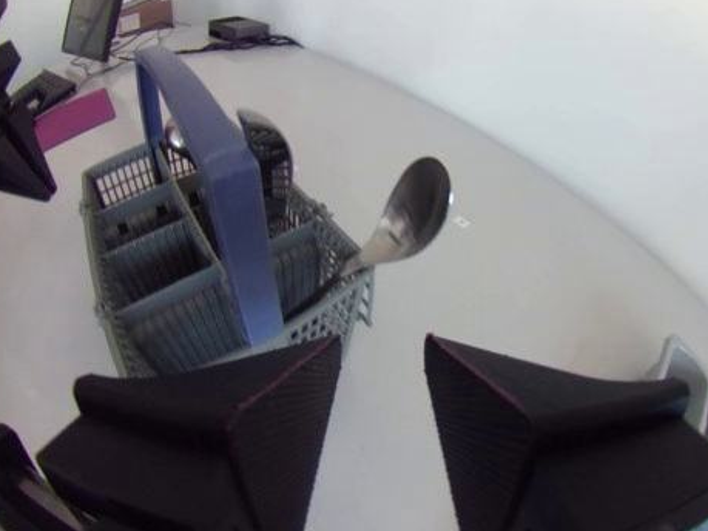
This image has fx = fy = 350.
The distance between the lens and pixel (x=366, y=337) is 30cm.
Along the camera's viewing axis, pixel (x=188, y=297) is 19cm out.
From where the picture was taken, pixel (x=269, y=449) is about 5cm away.
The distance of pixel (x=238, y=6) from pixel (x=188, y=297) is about 135cm.
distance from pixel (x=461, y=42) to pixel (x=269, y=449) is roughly 71cm
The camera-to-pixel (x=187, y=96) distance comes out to 11cm.
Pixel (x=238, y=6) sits 103cm from the camera.
